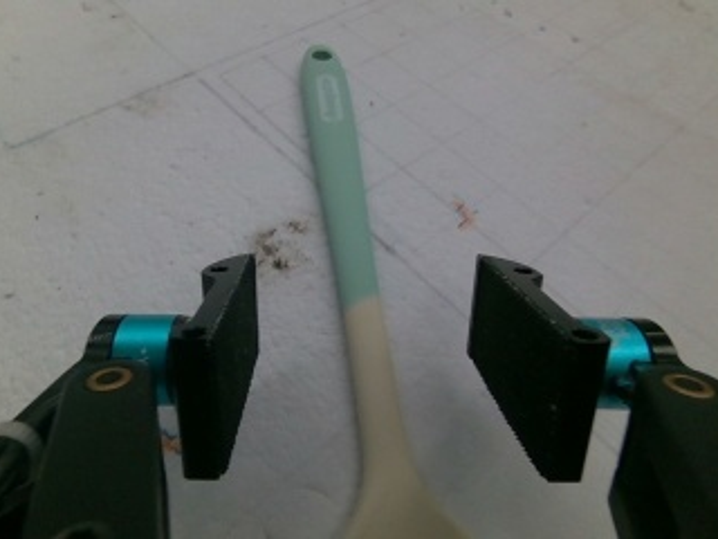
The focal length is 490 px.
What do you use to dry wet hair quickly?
A hair dryer
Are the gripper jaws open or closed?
Open
From the spot at <301, 501>, how far is the spot at <164, 25>? (Unit: centimeters)
17.6
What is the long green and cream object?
A kitchen utensil, likely a spatula
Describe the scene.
A utensil with a green handle and a cream lower part lies on a white, marked surface. Two black gripper jaws with shiny blue parts are on either side of it. The surface has faint lines, dark smudges and small reddish marks.
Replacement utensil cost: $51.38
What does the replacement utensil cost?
The replacement utensil costs $51.38.
Which object, the spot at <164, 25> or the slim spatula at <348, 254>, has more distance to the camera?
spot at <164, 25>
How far from the spot at <633, 185> is the slim spatula at <348, 254>? (Unit: centimeters)
10.4
